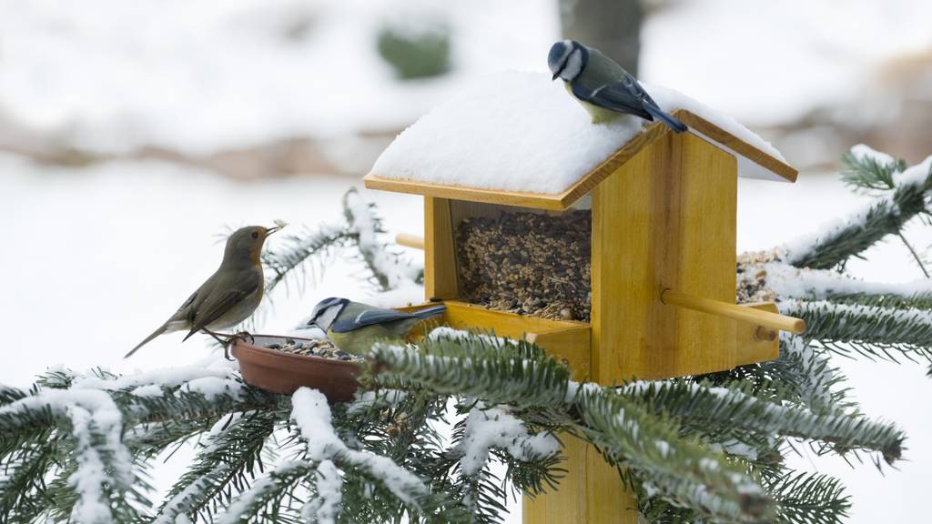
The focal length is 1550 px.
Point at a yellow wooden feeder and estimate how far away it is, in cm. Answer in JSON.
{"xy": [629, 277], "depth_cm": 108.6}
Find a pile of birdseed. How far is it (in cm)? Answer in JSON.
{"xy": [528, 263], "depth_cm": 117.8}
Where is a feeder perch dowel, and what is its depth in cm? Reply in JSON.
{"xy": [734, 311], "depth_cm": 105.2}
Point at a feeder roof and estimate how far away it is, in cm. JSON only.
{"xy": [544, 143], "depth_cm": 108.2}
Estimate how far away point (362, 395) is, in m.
1.028
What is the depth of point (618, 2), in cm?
152.3
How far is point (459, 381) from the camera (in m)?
0.917
